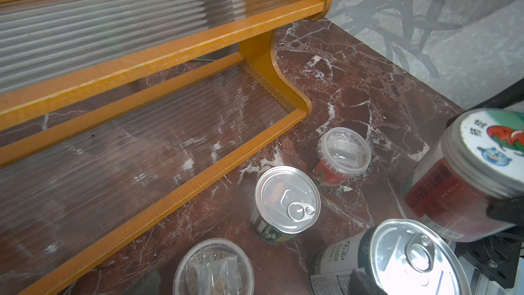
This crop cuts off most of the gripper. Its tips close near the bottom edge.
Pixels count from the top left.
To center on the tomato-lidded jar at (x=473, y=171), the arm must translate right.
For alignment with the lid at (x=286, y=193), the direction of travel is right.
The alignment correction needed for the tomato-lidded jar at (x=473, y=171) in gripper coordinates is 17 cm right and 2 cm up.
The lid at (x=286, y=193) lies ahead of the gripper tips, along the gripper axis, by 13 cm.
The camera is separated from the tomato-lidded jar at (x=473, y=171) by 15 cm.
